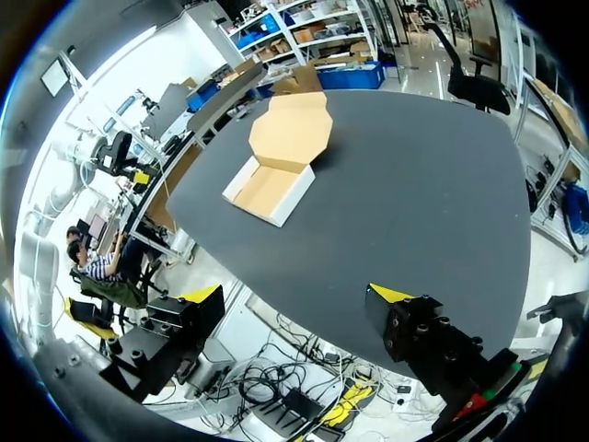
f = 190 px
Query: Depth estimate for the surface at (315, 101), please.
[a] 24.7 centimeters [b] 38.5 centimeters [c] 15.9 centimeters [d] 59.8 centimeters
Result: b
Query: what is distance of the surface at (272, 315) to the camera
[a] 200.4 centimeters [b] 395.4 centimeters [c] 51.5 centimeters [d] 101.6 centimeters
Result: d
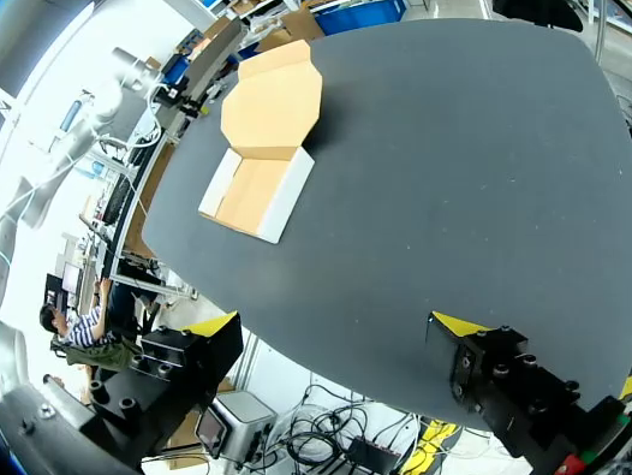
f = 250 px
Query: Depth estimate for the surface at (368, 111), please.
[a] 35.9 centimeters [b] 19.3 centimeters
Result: a
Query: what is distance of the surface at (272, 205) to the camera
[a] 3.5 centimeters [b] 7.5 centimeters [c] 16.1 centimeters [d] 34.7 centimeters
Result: d
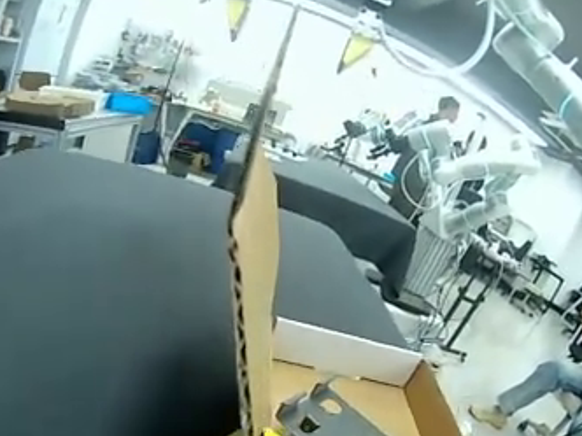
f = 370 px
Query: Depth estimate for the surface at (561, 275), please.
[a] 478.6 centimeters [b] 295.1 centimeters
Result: a
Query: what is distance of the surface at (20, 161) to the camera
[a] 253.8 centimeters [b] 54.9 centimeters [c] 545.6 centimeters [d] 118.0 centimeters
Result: b
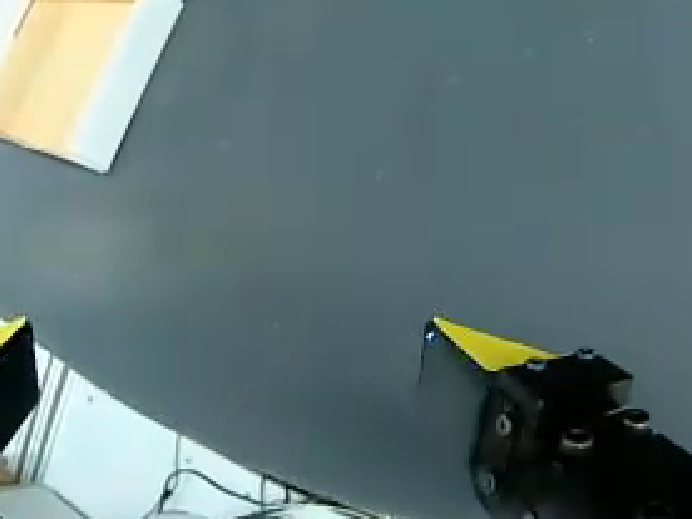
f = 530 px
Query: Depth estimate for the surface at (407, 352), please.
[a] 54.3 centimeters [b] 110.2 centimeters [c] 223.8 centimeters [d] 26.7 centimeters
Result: d
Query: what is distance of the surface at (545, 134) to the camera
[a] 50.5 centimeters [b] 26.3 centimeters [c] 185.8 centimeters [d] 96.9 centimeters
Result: b
